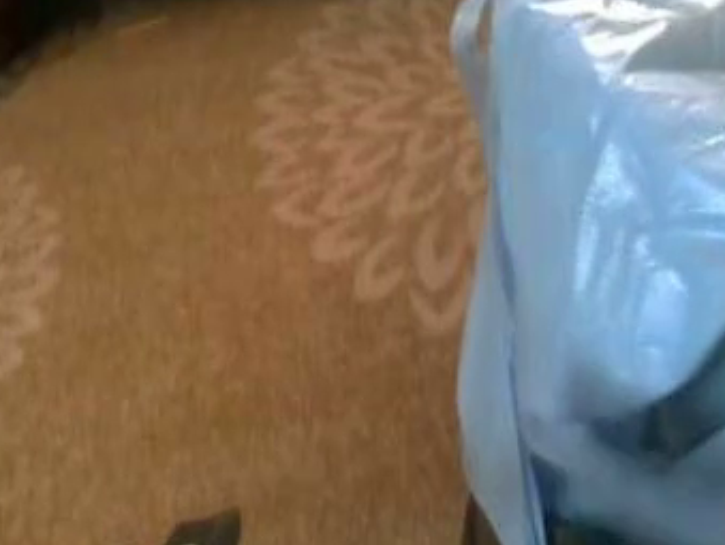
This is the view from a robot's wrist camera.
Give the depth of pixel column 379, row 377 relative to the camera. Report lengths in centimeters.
46.7 centimeters
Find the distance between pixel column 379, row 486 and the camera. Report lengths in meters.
0.419 meters
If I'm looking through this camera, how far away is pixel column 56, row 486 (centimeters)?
43.5 centimeters
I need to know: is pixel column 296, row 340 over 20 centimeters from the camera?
yep
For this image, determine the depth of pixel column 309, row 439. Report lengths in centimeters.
44.2 centimeters
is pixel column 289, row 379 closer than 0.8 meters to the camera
yep
